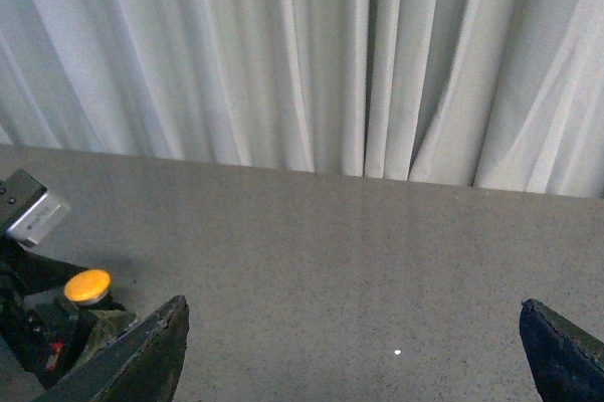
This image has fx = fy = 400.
The button @ (86, 286): how far in front of the fingers, along the direction the hand points? Answer: About 8 in
Operator check: the button @ (86, 286) left or right of TCP? Answer: Left
